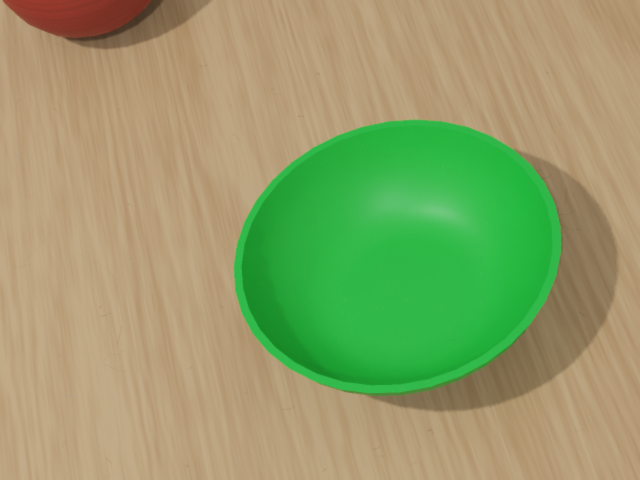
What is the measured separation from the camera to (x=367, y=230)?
1.829 feet

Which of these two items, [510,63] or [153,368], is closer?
[153,368]

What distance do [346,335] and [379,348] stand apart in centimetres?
1.4

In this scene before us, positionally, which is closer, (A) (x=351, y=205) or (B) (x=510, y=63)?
(A) (x=351, y=205)

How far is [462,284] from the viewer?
0.535 m

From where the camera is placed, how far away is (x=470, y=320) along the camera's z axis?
526 millimetres

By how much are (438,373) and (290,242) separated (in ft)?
0.268

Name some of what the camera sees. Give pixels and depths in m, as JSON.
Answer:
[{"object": "bowl", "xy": [397, 257], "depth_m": 0.548}]

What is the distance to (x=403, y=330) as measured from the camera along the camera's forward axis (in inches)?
20.83

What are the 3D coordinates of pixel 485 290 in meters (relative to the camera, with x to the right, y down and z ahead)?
(0.061, 0.019, 0.532)

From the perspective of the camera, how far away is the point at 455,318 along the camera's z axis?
1.730ft

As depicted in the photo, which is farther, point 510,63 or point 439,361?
point 510,63

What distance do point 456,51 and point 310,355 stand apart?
163 millimetres

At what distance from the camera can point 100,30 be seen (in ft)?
2.083

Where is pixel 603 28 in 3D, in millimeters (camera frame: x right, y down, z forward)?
(118, -88, 599)

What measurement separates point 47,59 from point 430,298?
0.231 metres

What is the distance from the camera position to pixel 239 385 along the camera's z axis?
53.5 centimetres

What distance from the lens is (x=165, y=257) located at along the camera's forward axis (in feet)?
1.892
